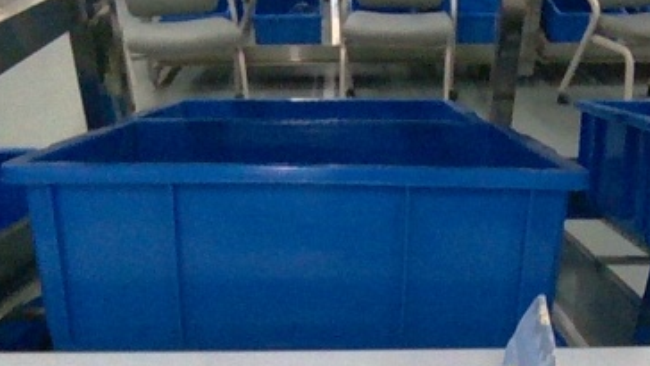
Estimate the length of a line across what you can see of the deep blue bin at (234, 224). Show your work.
Actual span ~ 43.5 cm
Edge pixels: (33, 224), (561, 224)
Span in the image = 561 - 33 = 528 px
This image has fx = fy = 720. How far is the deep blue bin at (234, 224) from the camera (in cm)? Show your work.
Depth = focal length * actual span / span in the image = 720 * 43.5 / 528 = 59.3 cm
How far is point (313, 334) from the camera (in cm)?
62.3
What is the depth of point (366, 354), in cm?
54.5
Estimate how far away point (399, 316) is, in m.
0.615
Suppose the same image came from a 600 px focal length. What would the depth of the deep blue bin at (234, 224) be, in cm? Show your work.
Depth = focal length * actual span / span in the image = 600 * 43.5 / 528 = 49.4 cm
